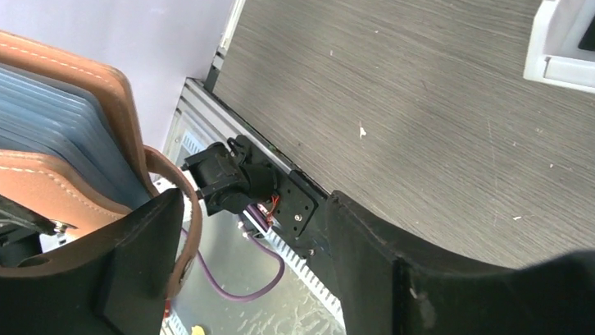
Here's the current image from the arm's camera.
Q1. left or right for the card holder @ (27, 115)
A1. Left.

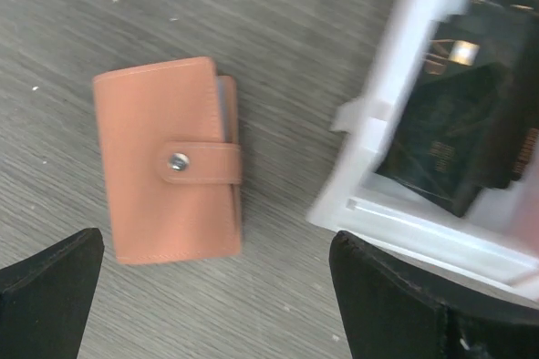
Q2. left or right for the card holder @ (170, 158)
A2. Left.

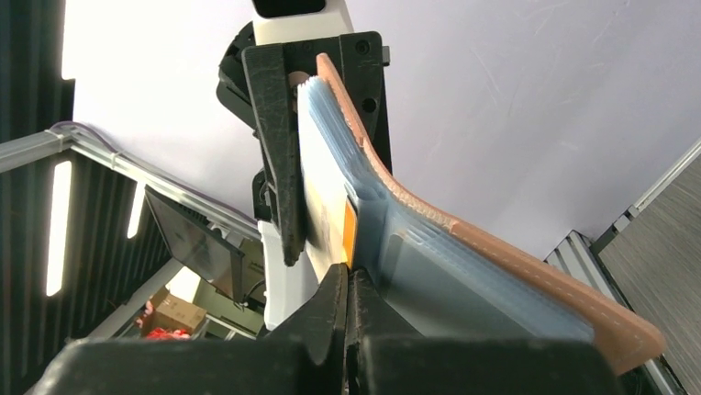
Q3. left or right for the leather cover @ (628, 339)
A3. Right.

